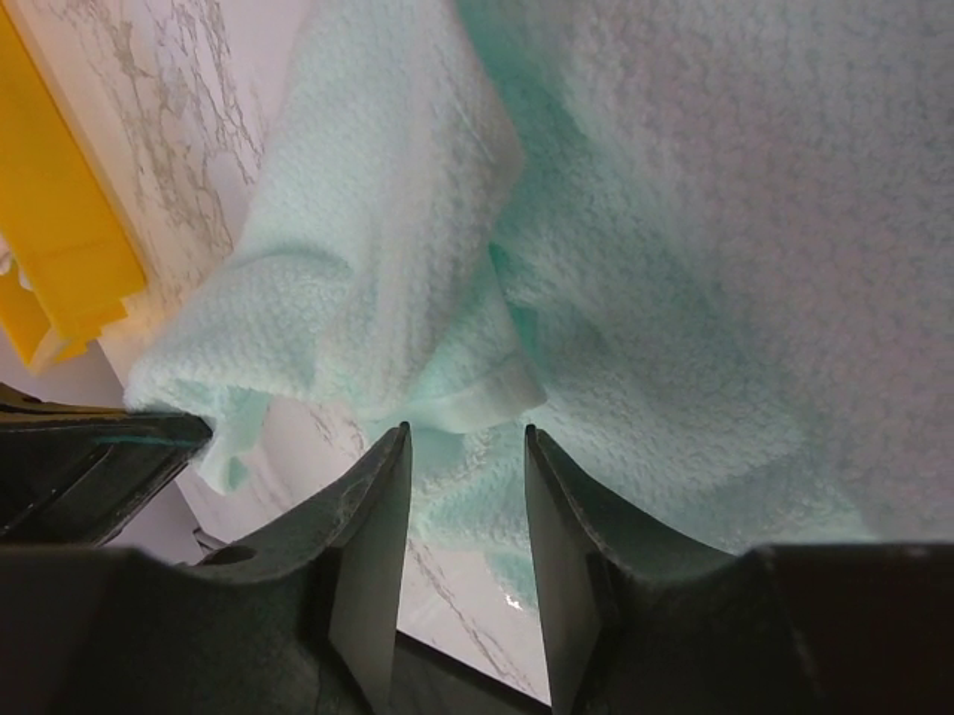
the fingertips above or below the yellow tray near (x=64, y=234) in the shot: below
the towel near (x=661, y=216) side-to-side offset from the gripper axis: right: 0.04 meters
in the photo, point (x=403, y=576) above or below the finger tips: below
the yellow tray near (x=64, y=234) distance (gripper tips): 0.34 meters
